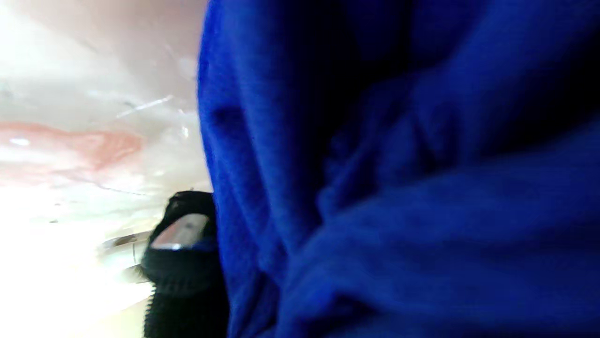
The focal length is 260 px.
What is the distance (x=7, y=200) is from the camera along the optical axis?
0.087m

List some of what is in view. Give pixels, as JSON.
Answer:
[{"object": "shirt", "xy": [398, 188]}]

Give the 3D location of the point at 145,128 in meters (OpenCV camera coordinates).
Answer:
(-0.047, -0.012, 0.077)

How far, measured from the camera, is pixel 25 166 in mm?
74

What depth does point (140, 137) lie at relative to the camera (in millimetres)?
80

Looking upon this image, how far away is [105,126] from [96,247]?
5.14 inches

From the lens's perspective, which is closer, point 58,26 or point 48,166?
point 58,26

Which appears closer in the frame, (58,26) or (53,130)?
(58,26)

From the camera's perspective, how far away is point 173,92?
2.67 inches

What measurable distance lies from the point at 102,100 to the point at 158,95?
0.041ft

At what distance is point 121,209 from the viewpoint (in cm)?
12.3

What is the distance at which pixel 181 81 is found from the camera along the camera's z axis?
2.55 inches

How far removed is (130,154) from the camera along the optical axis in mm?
86

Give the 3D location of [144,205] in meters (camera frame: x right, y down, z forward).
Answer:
(-0.078, 0.018, 0.127)

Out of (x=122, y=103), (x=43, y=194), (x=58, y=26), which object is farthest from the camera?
(x=43, y=194)

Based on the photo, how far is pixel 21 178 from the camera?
0.258ft

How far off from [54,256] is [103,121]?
0.139 meters
